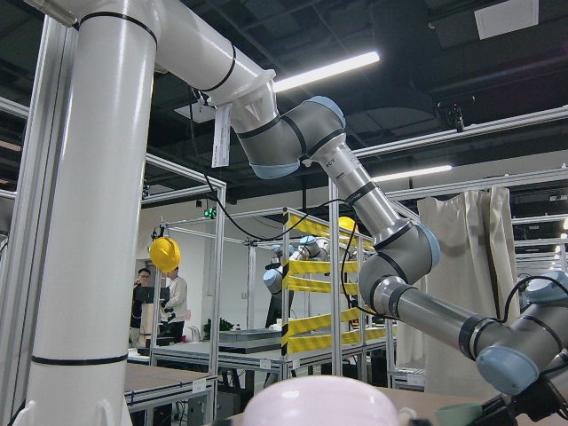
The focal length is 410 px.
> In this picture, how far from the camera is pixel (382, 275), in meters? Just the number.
0.854
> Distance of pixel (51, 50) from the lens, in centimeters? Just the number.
72.9
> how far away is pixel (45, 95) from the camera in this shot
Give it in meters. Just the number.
0.713
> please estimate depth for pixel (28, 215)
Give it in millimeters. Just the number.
678
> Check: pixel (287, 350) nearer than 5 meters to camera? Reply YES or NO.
YES
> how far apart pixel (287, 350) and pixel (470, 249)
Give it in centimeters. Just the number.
119.2
